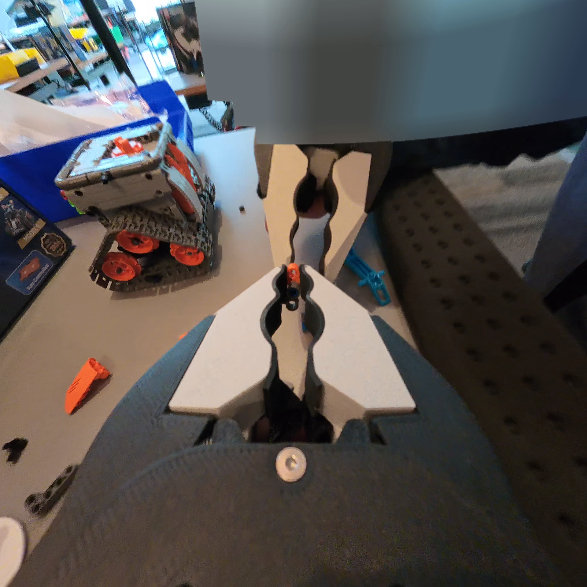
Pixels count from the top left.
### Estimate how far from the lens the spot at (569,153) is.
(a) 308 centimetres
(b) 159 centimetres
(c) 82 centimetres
b

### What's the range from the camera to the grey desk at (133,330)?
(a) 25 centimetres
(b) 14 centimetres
a

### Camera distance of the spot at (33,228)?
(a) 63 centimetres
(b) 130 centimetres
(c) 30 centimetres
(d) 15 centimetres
c

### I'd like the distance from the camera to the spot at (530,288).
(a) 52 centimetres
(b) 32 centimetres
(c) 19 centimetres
c

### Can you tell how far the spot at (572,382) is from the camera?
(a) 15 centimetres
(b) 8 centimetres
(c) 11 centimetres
a

